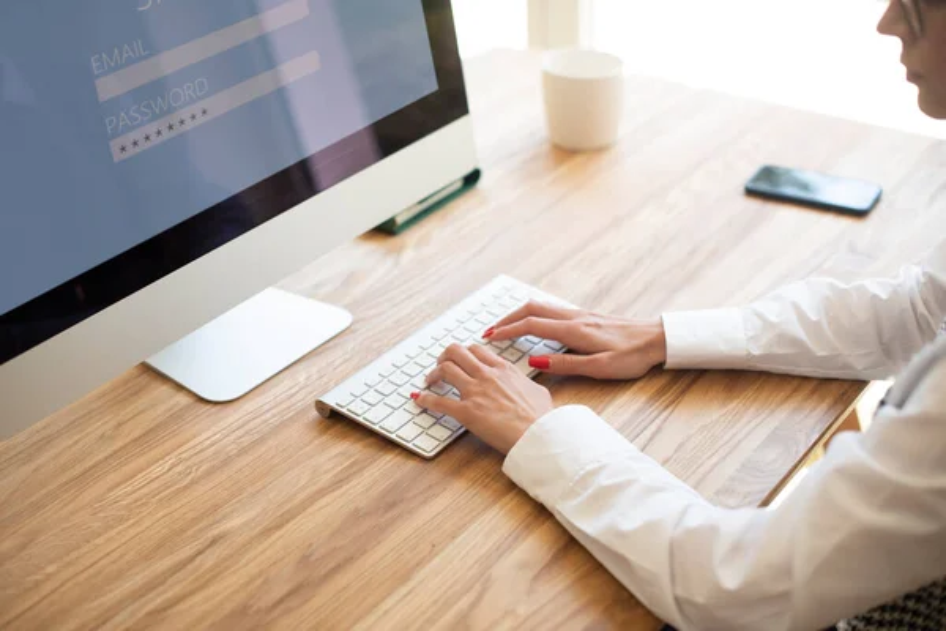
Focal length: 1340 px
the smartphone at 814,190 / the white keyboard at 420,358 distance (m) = 0.50
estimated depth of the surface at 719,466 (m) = 1.14
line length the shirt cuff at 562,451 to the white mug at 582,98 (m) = 0.56
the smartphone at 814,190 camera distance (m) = 1.46
